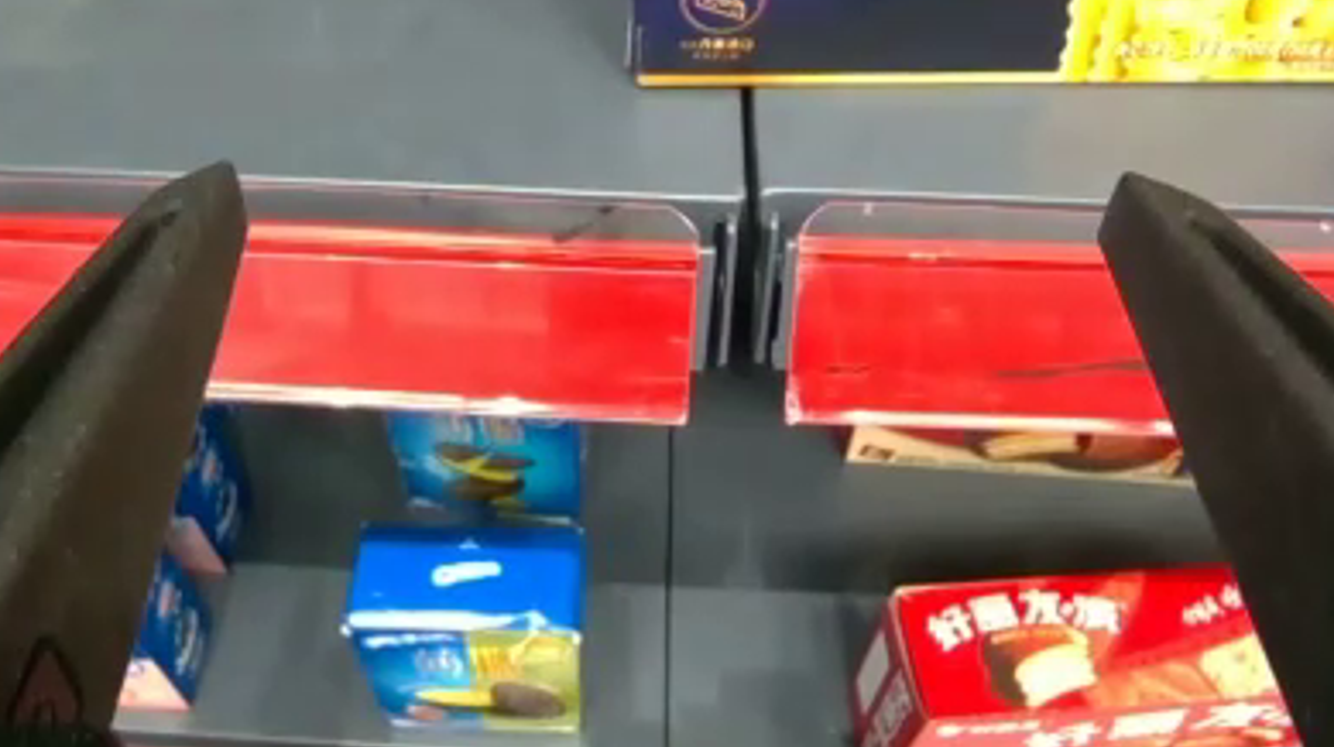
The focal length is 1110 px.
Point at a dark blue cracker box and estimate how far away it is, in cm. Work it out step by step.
Location: (464, 597)
Endpoints: (344, 628), (581, 628)
Apparent size = 581 - 344 = 237 px
True size ~ 9.6 cm
Depth = focal length * true size / apparent size = 1110 * 9.6 / 237 = 45.0 cm
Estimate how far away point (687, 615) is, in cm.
55.6
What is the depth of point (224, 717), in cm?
53.0
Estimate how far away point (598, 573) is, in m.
0.567
